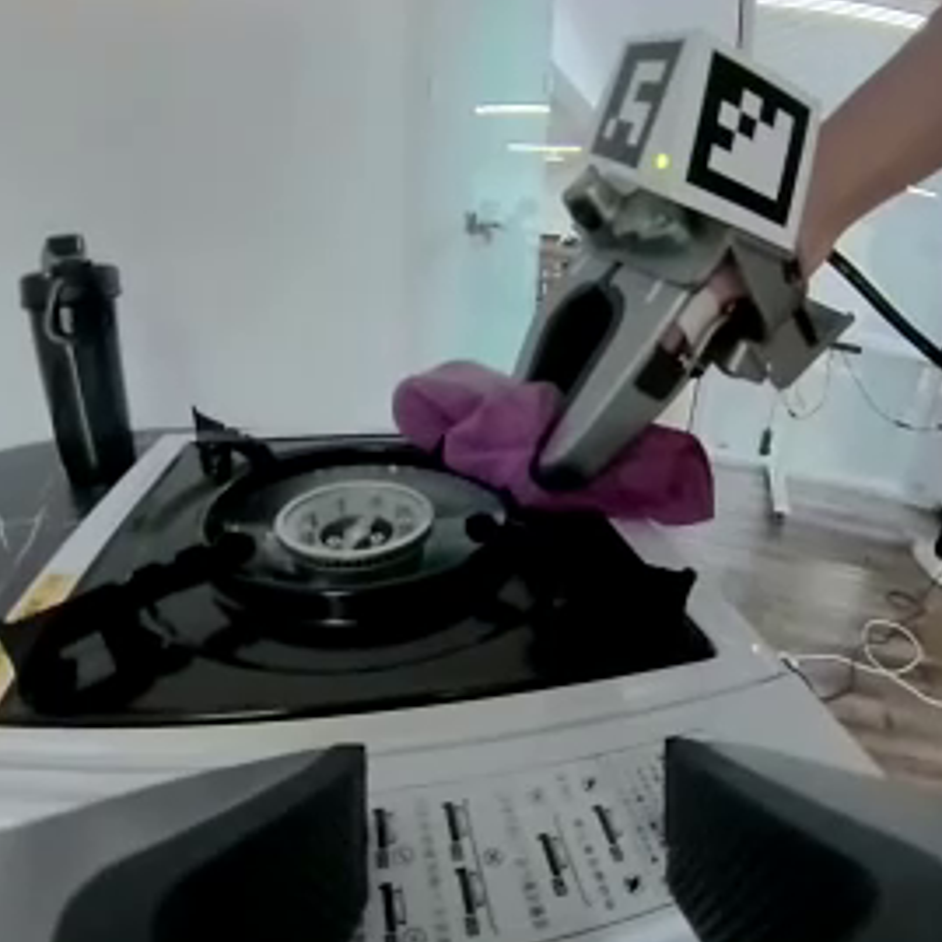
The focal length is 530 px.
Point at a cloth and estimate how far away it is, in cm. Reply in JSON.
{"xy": [499, 435], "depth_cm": 24.1}
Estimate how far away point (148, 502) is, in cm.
21.8
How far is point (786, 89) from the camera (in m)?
0.160
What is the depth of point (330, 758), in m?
0.083
